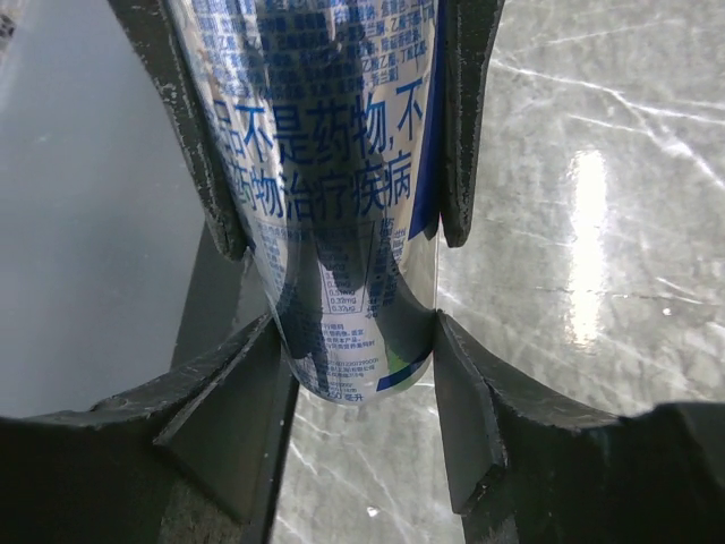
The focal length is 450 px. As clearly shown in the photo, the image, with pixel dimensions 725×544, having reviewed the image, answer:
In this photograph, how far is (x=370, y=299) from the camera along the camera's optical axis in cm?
10.8

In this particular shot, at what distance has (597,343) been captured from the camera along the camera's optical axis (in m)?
0.30

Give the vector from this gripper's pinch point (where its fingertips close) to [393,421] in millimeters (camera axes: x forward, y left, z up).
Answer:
(178, -22, -93)

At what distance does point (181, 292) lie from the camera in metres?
0.41

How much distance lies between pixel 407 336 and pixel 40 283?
49.3cm

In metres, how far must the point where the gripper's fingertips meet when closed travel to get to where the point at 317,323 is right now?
0.04

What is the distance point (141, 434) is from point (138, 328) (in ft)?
1.30

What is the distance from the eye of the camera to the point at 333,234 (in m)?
0.10

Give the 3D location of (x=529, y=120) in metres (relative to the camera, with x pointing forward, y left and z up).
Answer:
(0.360, -0.129, 0.121)

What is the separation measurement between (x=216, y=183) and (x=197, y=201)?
0.35 meters

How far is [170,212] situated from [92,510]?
41.9 cm

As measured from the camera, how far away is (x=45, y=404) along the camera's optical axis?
1.368 feet

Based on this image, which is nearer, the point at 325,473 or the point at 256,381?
the point at 256,381

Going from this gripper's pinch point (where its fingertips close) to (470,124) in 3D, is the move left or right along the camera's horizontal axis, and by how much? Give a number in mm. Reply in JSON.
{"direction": "right", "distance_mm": 27}

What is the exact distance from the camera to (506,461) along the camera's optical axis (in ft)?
0.21

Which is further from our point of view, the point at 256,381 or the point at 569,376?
the point at 569,376

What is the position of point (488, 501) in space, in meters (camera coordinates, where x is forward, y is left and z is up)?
(0.076, -0.020, -0.040)

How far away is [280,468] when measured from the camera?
0.34 metres

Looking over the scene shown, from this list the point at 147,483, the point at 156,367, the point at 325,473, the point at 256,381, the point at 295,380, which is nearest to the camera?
the point at 147,483

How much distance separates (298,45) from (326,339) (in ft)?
0.23

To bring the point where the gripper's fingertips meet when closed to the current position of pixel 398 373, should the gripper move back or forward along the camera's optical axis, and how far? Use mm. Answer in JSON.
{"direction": "back", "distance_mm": 20}

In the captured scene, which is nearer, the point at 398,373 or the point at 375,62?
the point at 375,62

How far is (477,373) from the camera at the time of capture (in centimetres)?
9.2

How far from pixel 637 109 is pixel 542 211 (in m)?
0.11

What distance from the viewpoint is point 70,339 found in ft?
1.41

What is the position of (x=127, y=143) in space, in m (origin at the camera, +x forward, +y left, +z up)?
(0.477, 0.263, 0.136)

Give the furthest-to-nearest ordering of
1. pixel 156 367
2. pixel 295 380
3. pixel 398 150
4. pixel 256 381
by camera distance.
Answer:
pixel 156 367, pixel 295 380, pixel 256 381, pixel 398 150
